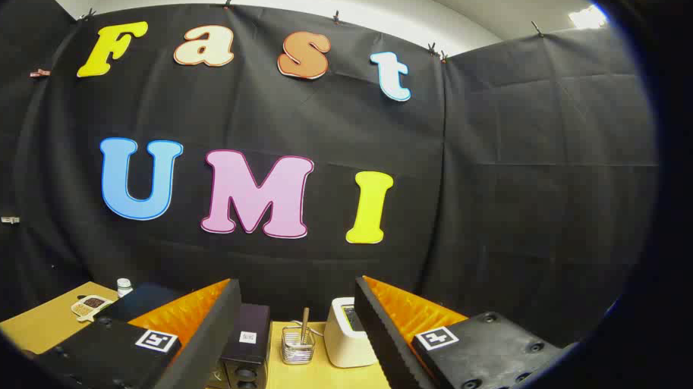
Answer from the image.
From where the camera is, is the white boxy appliance at 346,334 the more distant one compared to pixel 327,222? Answer yes or no. -> no
When you look at this picture and think about how far things are from the camera, which would you say is nearer, the white bottle at 125,287 or the black cloth wall at 492,198? -> white bottle
ok so pixel 210,150 and the stick at 305,321, which one is further away from the camera in this shot -> pixel 210,150
Which of the two, pixel 212,149 or pixel 337,142, is further from the camera? -> pixel 337,142
Quick one: depth of pixel 133,61 (cm)? Round it. Just the number. -> 55
Distance, the stick at 305,321 to the white boxy appliance at 346,334 (cm)? Round it. Just the number. -> 15
